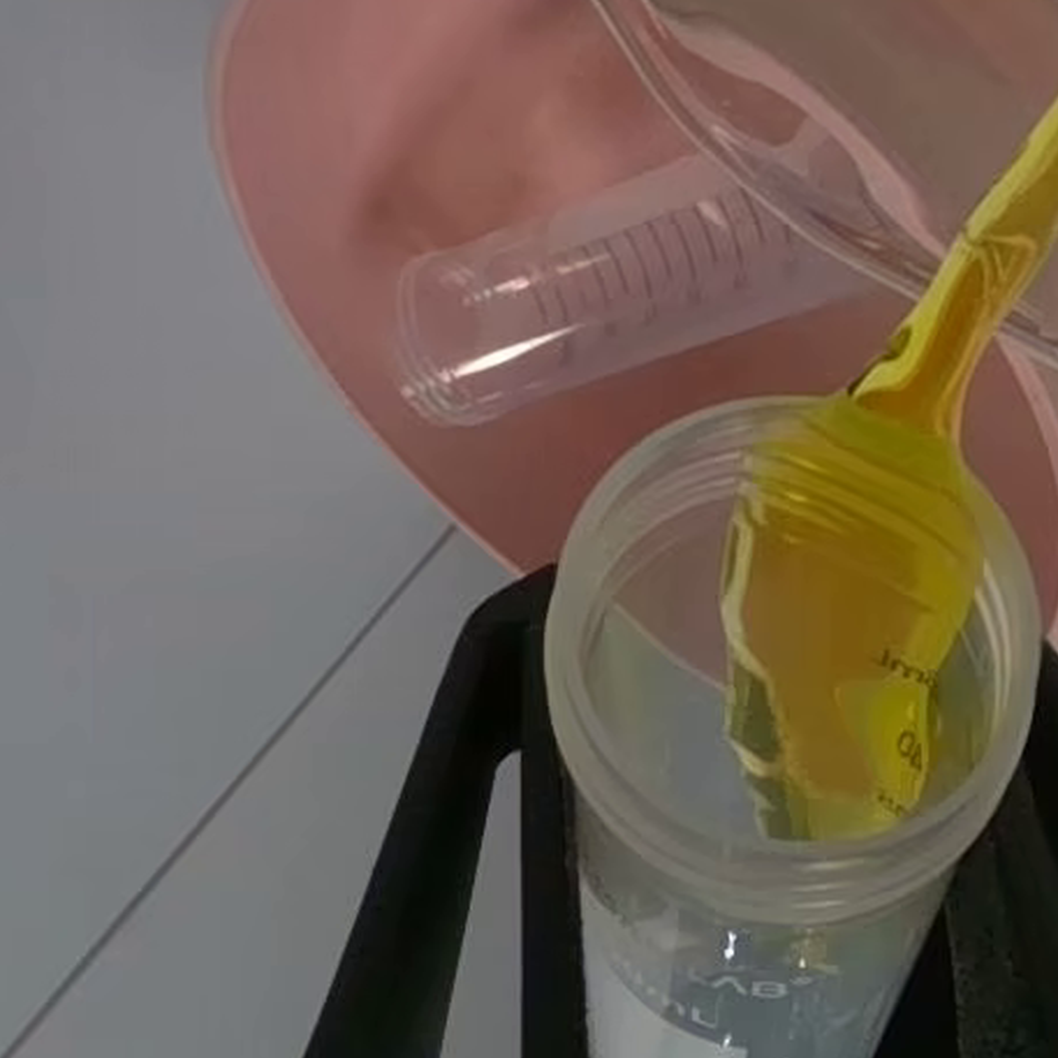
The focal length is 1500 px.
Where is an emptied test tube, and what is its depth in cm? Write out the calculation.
Pixel: (656, 267)
Opposite edges: (586, 200), (642, 362)
Span in the image = √((642 − 586)² + (362 − 200)²) = 171 px
Actual span ≈ 2.9 cm
Distance = focal length × actual span / span in the image = 1500 × 2.9 / 171 = 25.4 cm
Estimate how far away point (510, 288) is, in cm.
25.8
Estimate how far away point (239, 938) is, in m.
0.445
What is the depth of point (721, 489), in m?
0.111
